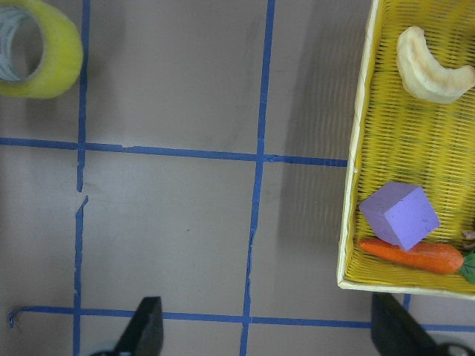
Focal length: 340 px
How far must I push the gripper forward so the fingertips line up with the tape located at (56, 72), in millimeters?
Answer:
238
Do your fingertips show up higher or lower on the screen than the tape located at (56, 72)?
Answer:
lower
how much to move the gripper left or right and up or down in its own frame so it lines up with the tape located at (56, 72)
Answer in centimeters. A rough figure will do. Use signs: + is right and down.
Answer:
-22, -15
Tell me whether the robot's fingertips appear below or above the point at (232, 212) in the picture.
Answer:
below
